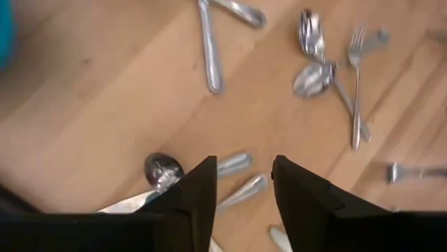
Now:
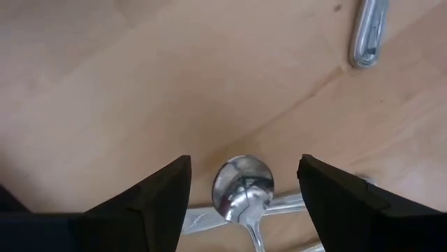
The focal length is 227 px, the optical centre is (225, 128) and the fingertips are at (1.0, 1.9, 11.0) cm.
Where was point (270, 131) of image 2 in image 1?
[176, 138]
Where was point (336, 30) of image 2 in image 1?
[197, 78]
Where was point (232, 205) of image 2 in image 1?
[159, 182]
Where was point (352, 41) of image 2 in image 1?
[208, 81]
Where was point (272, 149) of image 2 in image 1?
[180, 148]
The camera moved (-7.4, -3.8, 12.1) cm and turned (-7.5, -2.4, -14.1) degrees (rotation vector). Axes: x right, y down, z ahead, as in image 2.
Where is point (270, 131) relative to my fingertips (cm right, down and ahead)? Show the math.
Same point in image 1: (176, 138)
Lens distortion: small
Without the rotation = (176, 138) rotated by (7.5, 2.4, 14.1) degrees = (188, 97)
Shift in x = 188 - 270 = -82 px
Pixels from centre = 188 - 225 = -37 px
Depth = (focal length · move right - pixels from centre · move ahead) / shift = (227 · (-7.4) - (-37) · 12.1) / (-82) = (-1679.8 - (-447.7)) / (-82) = -1232.1 / (-82) = 15.0 cm
Right of the camera = (x - centre x) · depth / focal length = (270 - 225) · 15.0 / 227 = 3.0 cm
Down from the camera = (y - centre y) · depth / focal length = (131 - 128) · 15.0 / 227 = 0.2 cm
From the fingertips = (right, down, depth) - fingertips = (3.0, 0.2, 15.0) - (1.0, 1.9, 11.0) = (2.0, -1.7, 4.0) cm
Between the fingers? no
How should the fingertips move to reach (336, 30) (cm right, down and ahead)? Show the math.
Same point in image 1: (197, 78)
Lens distortion: small
Without the rotation = (197, 78) rotated by (7.5, 2.4, 14.1) degrees = (223, 42)
Shift in x = 223 - 336 = -113 px
Pixels from centre = 223 - 225 = -2 px
Depth = (focal length · move right - pixels from centre · move ahead) / shift = (227 · (-7.4) - (-2) · 12.1) / (-113) = (-1679.8 - (-24.2)) / (-113) = -1655.6 / (-113) = 14.7 cm
Right of the camera = (x - centre x) · depth / focal length = (336 - 225) · 14.7 / 227 = 7.2 cm
Down from the camera = (y - centre y) · depth / focal length = (30 - 128) · 14.7 / 227 = -6.3 cm
From the fingertips = (right, down, depth) - fingertips = (7.2, -6.3, 14.7) - (1.0, 1.9, 11.0) = (6.2, -8.2, 3.7) cm
Between the fingers? no
